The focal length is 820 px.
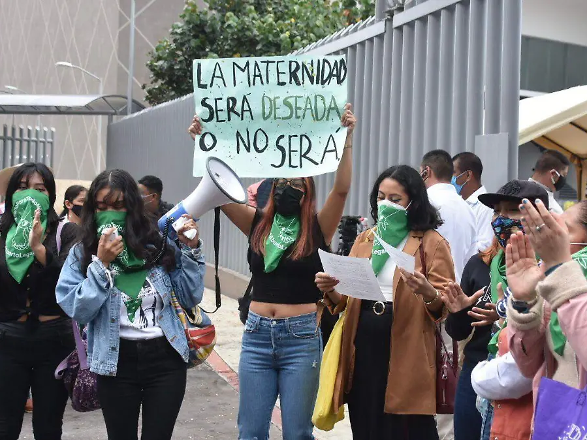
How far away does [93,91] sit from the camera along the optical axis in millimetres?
29349

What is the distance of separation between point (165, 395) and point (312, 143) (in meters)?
1.62

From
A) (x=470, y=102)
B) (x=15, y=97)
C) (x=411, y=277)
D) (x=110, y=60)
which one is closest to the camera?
(x=411, y=277)

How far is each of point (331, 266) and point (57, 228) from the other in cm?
199

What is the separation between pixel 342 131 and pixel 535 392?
232 centimetres

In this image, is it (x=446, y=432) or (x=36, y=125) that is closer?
(x=446, y=432)

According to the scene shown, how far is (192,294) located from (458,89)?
139 inches

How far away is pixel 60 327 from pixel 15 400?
0.49 meters

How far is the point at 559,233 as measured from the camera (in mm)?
2430

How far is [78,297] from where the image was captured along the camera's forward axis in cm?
411

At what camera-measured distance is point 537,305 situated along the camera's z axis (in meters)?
2.67

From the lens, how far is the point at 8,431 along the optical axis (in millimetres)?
4792

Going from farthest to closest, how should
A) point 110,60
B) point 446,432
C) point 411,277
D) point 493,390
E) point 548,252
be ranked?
point 110,60 → point 446,432 → point 411,277 → point 493,390 → point 548,252

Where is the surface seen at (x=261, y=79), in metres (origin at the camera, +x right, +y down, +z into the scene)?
(-0.19, -0.83, 4.92)

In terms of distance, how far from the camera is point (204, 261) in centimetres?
452

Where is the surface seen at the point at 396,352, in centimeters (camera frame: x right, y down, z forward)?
(53, 68, 423)

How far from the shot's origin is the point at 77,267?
14.1ft

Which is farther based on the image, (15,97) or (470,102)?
(15,97)

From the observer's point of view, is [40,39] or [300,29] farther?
[40,39]

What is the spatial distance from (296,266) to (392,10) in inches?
172

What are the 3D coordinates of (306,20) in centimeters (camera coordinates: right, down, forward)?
(35, -525, 2169)

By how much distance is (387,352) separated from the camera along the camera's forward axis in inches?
169

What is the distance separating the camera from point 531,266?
8.67ft
